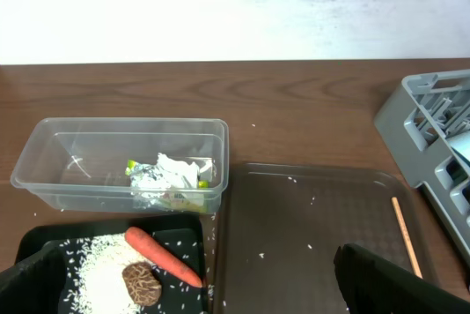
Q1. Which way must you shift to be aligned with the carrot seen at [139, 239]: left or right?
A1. left

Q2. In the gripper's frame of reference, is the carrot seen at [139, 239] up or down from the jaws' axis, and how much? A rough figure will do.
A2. 22 centimeters down

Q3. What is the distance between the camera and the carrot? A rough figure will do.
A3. ~42 centimeters

